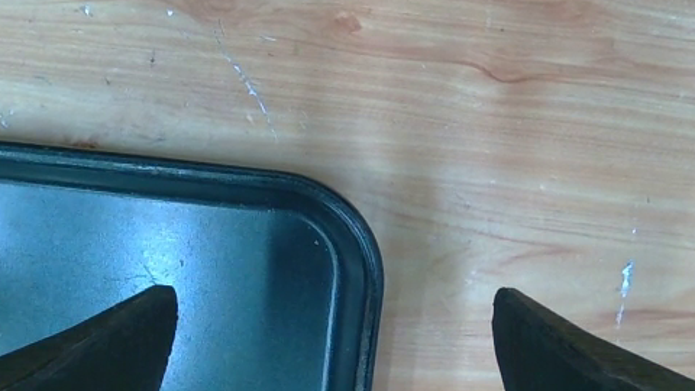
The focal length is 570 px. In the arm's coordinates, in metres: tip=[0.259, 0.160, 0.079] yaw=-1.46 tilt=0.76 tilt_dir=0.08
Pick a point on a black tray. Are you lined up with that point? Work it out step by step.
Black tray: at (23, 239)
Going straight down, the gripper lands at: (334, 264)
Gap right in the image ≈ -0.117 m
Gap up in the image ≈ 0.009 m
Image right, in the arm's axes = (cos(yaw), sin(yaw)) = (cos(-1.46), sin(-1.46)) = (0.111, -0.994)
Image up, in the arm's axes = (-sin(yaw), cos(yaw)) = (0.994, 0.111)
Move = gap right × image right + gap up × image up = -0.117 × (0.111, -0.994) + 0.009 × (0.994, 0.111) = (-0.004, 0.117) m
Goal = tip + move = (0.259, 0.160) + (-0.004, 0.117) = (0.255, 0.277) m
Distance to move = √((-0.004)² + 0.117²) = 0.117 m
Lined up (within 0.02 m)? 0.117 ≥ 0.02, so no
